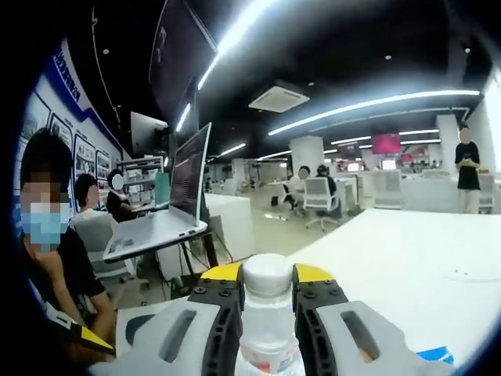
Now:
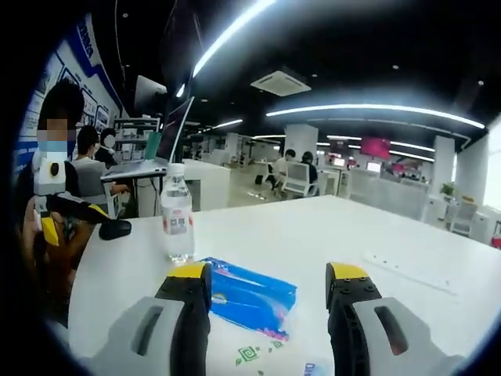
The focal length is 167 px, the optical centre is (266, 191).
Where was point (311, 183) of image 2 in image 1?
[332, 195]
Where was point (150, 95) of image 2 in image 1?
[149, 132]
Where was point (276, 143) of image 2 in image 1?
[283, 160]
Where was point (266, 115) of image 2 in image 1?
[268, 134]
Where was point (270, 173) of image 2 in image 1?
[287, 193]
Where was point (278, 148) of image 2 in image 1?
[285, 165]
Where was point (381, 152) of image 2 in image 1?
[393, 147]
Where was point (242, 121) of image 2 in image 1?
[245, 144]
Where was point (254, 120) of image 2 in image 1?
[257, 141]
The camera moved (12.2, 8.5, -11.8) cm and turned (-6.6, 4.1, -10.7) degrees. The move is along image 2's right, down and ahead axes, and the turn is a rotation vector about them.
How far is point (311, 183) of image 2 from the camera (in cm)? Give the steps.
Same point in image 1: (332, 195)
Lens distortion: small
With the camera's turn undone = (332, 195) rotated by (6.6, -4.1, 10.7) degrees = (319, 187)
Disparity in x = 319 - 311 = 8 px, too small to triangulate
Depth ≈ 288.7 cm
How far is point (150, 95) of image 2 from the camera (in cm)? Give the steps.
Same point in image 1: (149, 132)
Lens distortion: too large to triangulate
Depth ≈ 101.1 cm
